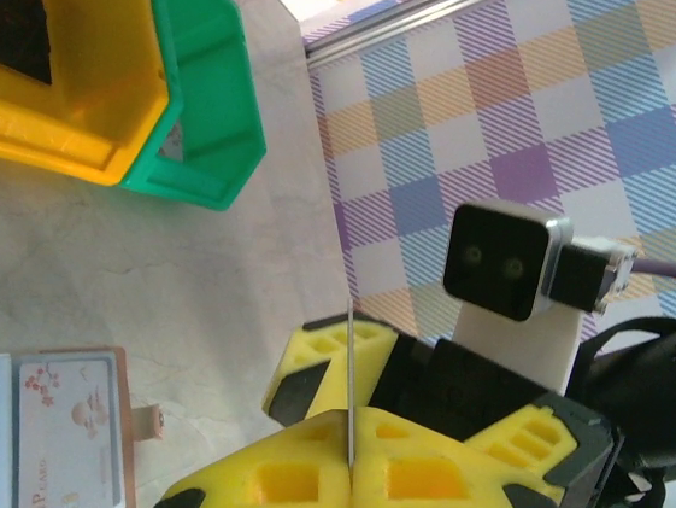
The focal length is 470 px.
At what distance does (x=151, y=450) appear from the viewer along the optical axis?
0.319 meters

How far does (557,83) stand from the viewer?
0.753 meters

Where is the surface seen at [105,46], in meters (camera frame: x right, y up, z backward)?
(-0.150, 0.134, -0.306)

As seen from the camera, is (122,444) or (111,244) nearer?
(122,444)

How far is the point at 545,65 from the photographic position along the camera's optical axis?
76.4 centimetres

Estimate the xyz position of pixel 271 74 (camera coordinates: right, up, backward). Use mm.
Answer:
(-93, 253, -668)

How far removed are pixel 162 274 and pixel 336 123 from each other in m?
0.602

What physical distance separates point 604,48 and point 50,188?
0.794 m

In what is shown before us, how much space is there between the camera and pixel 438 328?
0.776m

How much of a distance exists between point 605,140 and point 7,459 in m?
0.800

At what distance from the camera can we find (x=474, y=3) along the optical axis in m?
0.817

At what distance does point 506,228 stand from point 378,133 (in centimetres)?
70.9

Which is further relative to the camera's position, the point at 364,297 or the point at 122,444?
the point at 364,297

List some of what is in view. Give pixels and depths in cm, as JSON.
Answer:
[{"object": "pale VIP card", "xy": [70, 447], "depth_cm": 25.6}]

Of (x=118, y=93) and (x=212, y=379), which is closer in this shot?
(x=118, y=93)

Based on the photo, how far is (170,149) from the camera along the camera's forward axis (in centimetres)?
40.4

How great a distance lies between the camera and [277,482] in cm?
7.1

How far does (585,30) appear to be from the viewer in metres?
0.746
